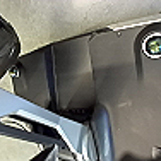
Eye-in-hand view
**Question:** please estimate depth for point [88, 136]
Use cm. Round it.
**Answer:** 41 centimetres

**Question:** Is point [4, 57] nearer the camera than point [154, 12] is? Yes or no?
**Answer:** yes

**Question:** Estimate how far point [45, 153] lies from point [38, 84] in the physical scene. Use cm. Round it.
**Answer:** 50 centimetres

**Question:** Where along the depth axis is point [45, 153], counting from the camera? Use cm. Round it.
**Answer:** 11 centimetres

**Question:** Of the two, point [105, 38] and point [91, 71], which is closest to the camera?
**Answer:** point [105, 38]

**Question:** How far from the camera would you say point [38, 84] is? Use cm. Round it.
**Answer:** 59 centimetres

